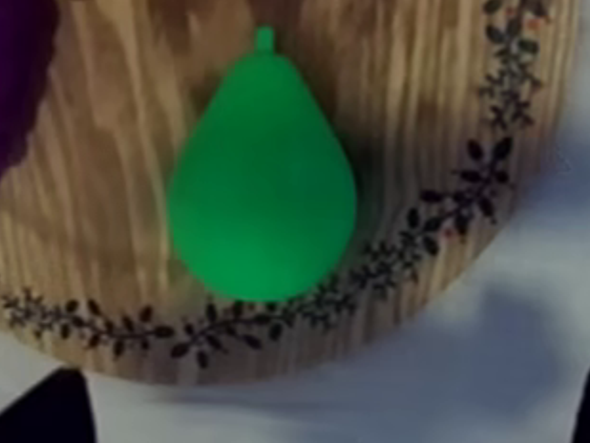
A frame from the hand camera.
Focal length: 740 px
<question>Is the distance from the camera to the surface at [291, 203] smaller than the distance from the camera to the surface at [419, 392]? Return a boolean.</question>
<answer>True</answer>
